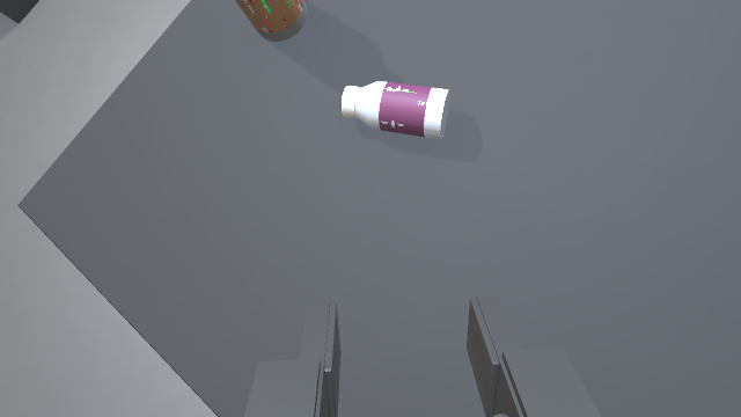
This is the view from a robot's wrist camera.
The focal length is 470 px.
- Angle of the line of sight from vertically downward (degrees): 17
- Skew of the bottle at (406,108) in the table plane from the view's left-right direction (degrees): 13
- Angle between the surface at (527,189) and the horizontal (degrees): 0
